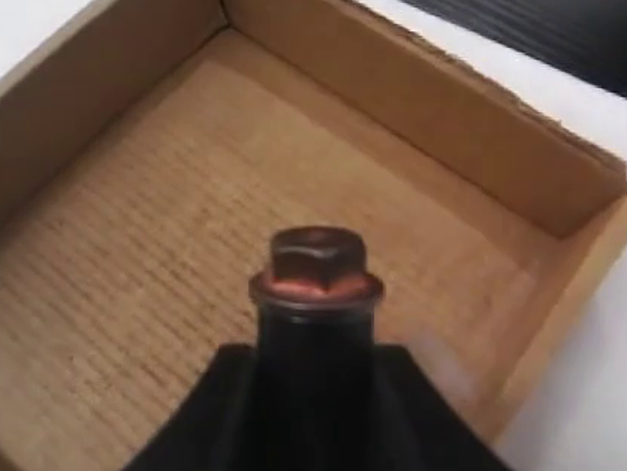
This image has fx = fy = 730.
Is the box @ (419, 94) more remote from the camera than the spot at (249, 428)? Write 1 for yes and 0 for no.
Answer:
1
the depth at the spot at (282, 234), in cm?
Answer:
11.0
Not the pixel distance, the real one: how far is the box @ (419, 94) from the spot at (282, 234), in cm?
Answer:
12.0
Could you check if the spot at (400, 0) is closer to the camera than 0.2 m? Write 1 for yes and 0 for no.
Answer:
0
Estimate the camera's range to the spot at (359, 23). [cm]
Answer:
21.2
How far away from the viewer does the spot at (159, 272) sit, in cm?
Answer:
22.9
